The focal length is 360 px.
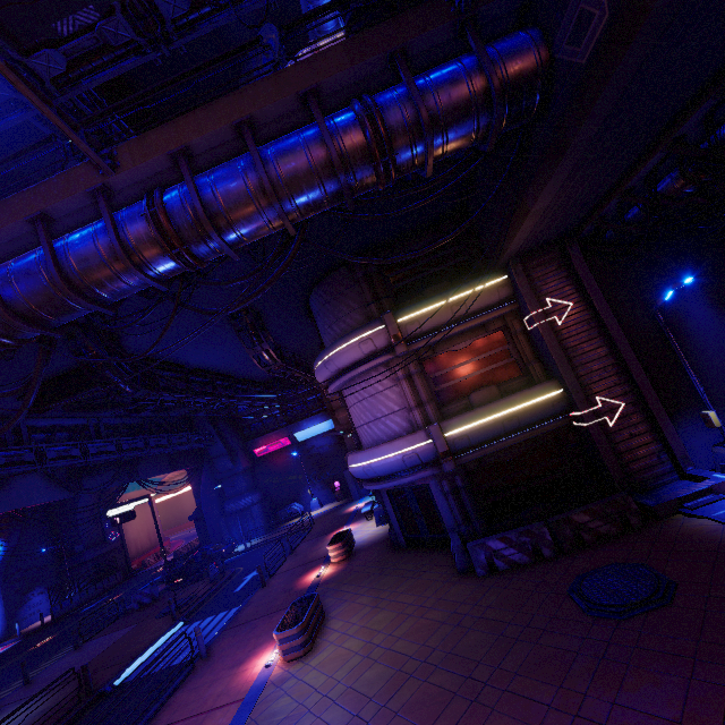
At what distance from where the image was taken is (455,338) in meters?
14.9

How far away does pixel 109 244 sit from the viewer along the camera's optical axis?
26.0 feet

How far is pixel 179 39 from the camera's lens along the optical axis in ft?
44.5

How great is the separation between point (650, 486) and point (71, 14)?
22.6m

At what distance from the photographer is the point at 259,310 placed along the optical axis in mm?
17812

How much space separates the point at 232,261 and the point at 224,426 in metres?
25.7

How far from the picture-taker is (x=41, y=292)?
8.14m

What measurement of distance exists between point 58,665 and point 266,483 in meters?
20.3

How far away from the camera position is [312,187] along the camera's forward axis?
7887mm

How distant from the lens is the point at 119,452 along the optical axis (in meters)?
23.0

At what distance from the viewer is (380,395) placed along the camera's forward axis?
15.1 metres

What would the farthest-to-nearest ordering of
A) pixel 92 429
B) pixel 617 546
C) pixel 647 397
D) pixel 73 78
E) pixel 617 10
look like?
pixel 92 429 > pixel 73 78 > pixel 647 397 > pixel 617 546 > pixel 617 10

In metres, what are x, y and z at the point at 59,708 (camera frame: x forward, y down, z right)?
(12.65, 12.08, -10.57)

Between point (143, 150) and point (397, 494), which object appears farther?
point (397, 494)

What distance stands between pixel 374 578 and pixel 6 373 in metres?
16.8

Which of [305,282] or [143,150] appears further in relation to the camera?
[305,282]

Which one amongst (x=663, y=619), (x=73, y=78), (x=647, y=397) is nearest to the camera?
(x=663, y=619)

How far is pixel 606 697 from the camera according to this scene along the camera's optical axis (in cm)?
593

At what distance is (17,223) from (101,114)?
307 cm

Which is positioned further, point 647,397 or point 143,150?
point 647,397

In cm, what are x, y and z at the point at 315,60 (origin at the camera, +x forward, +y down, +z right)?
(750, -625, -97)

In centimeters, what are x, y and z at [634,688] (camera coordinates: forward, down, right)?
(589, 530, 443)

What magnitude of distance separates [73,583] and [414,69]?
4839 centimetres
